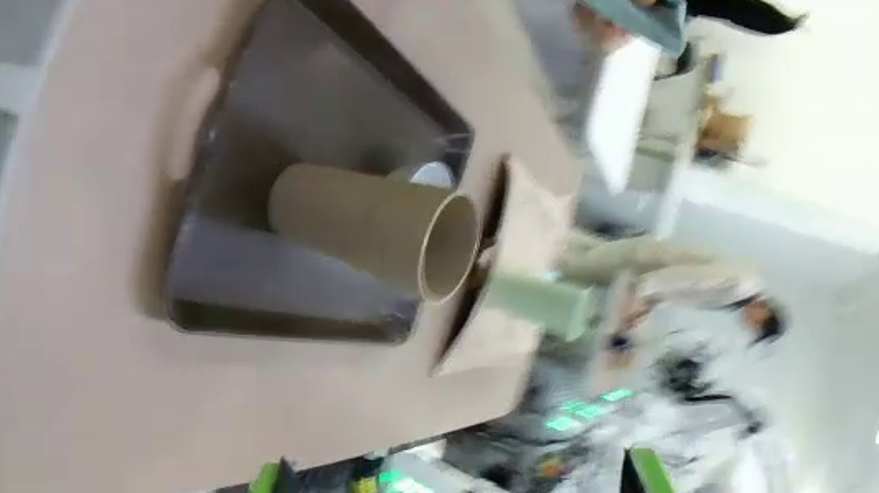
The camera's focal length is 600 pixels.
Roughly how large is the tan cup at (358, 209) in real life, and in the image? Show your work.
Physical size ≈ 17.2 cm
Edges: (281, 175), (472, 260)
Size in pixels = sqrt((472 - 281)^2 + (260 - 175)^2) = 209 px
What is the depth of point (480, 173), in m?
0.852
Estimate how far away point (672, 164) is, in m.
3.964
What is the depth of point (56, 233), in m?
0.292
